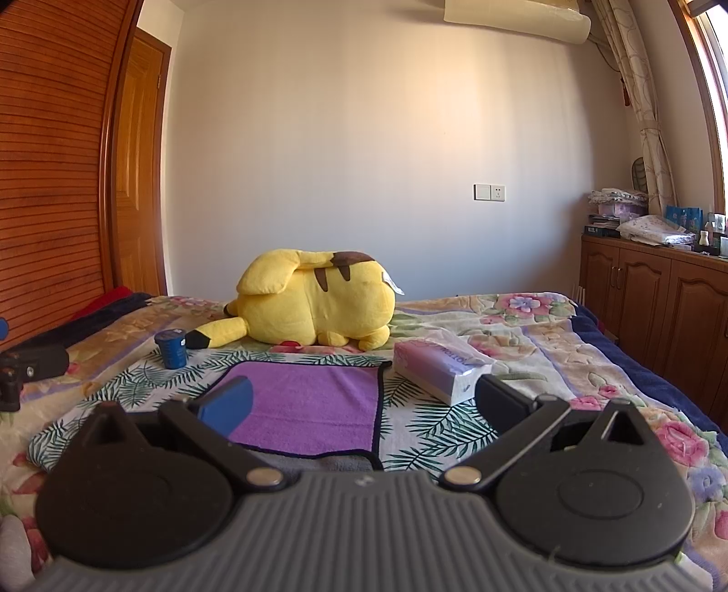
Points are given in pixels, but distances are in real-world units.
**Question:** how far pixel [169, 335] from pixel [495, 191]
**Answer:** 156 centimeters

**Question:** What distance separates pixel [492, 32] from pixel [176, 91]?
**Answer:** 190 centimeters

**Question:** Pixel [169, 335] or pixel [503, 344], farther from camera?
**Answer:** pixel [503, 344]

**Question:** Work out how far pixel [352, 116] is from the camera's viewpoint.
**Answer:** 154 centimeters

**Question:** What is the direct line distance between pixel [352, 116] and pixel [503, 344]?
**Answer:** 137 centimeters

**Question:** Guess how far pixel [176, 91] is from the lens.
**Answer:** 155 centimeters

